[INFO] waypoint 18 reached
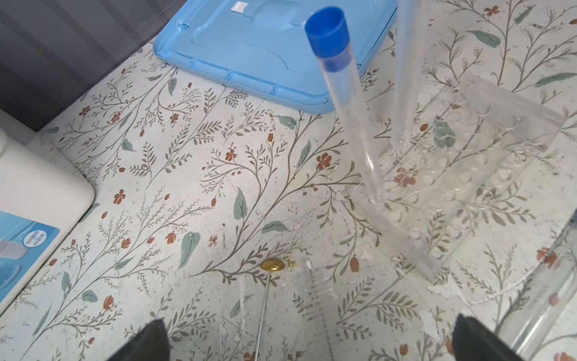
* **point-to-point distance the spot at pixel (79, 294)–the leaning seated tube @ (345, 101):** 12.8 inches
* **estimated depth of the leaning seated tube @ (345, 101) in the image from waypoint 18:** 5.2 inches
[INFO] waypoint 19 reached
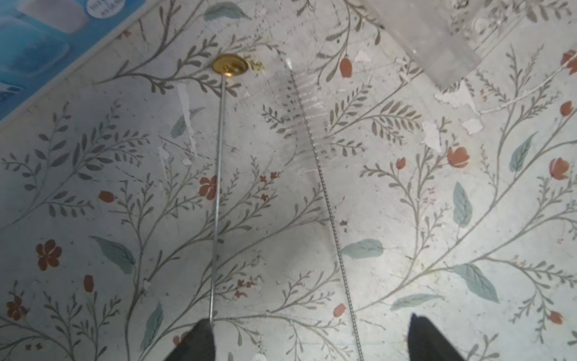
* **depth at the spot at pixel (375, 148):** 6.5 inches
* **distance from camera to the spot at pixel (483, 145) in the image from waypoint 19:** 6.2 inches
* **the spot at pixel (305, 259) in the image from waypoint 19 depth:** 6.7 inches
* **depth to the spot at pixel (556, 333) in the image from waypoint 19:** 6.2 inches
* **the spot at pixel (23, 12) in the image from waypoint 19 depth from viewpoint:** 5.0 inches
